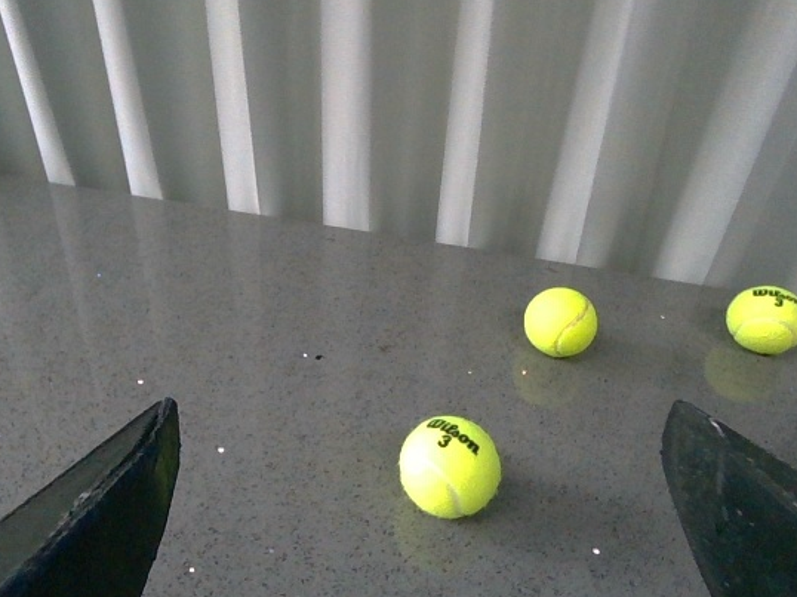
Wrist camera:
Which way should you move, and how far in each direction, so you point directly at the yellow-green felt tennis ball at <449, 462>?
4.7 cm right, 20.8 cm down
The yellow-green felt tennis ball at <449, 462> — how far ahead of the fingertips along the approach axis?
about 19.7 cm
